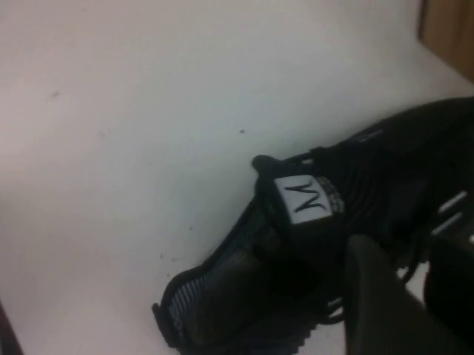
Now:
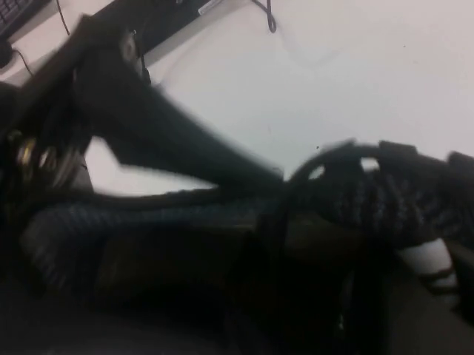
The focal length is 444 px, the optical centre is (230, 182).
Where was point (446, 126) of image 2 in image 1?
out of view
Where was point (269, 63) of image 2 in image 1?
out of view
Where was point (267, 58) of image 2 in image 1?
out of view
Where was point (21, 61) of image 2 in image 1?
out of view
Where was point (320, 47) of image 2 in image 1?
out of view
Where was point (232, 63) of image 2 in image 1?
out of view
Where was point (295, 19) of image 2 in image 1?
out of view
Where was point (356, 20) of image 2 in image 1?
out of view
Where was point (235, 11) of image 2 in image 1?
out of view
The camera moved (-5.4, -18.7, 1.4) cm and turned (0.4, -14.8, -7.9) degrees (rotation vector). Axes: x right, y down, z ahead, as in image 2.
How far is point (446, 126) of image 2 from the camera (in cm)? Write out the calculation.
Match in image 1: out of view, so can't triangulate
Estimated depth ≈ 46.5 cm
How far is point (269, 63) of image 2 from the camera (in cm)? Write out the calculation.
Match in image 1: out of view, so can't triangulate
Estimated depth ≈ 60.1 cm
